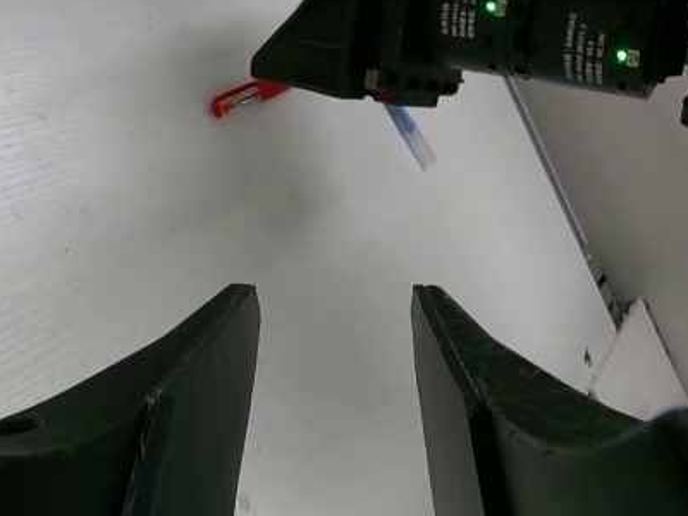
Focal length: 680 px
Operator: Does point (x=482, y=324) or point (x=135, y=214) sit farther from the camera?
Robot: point (x=482, y=324)
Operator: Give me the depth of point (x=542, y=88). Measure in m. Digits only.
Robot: 0.723
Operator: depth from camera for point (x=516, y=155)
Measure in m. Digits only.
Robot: 0.635
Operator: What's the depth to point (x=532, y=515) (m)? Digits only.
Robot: 0.055
